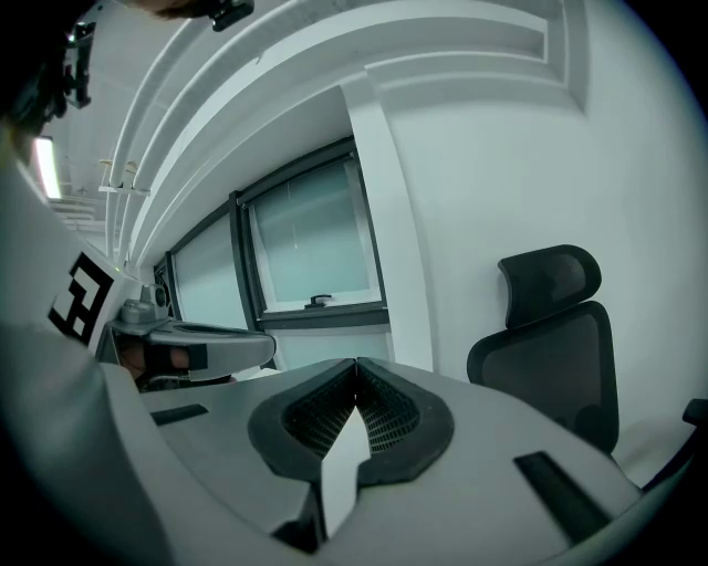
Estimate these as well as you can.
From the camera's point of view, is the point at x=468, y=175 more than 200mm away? yes
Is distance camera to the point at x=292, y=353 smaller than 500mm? no
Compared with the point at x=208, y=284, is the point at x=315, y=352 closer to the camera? yes
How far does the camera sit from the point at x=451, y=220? 403mm
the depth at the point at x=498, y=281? 380mm
